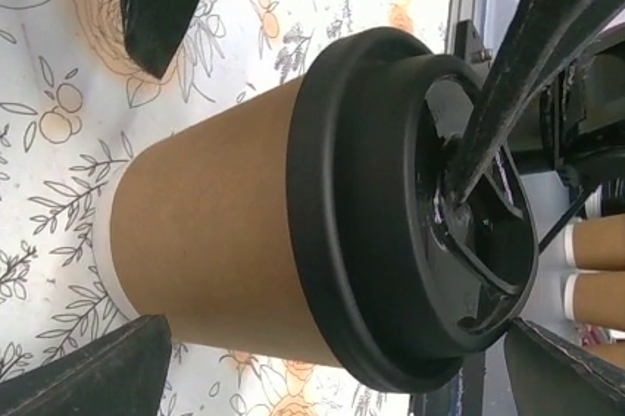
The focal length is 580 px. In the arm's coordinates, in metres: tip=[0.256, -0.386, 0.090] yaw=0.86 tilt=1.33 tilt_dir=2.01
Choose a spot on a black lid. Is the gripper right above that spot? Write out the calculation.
Black lid: at (384, 212)
Spot straight below the gripper: (337, 330)
Gap right in the image ≈ -0.034 m, ignoring height (the point only appears right of the landing spot because of the viewpoint)
Gap up in the image ≈ 0.017 m
Image right, in the arm's axes = (cos(yaw), sin(yaw)) = (cos(0.86), sin(0.86)) = (0.652, 0.758)
Image up, in the arm's axes = (-sin(yaw), cos(yaw)) = (-0.758, 0.652)
Move = gap right × image right + gap up × image up = -0.034 × (0.652, 0.758) + 0.017 × (-0.758, 0.652) = (-0.035, -0.015) m
Target = tip + move = (0.256, -0.386) + (-0.035, -0.015) = (0.221, -0.401) m
Distance to move = √((-0.035)² + (-0.015)²) = 0.038 m
Lined up (within 0.02 m)? 0.038 ≥ 0.02, so no
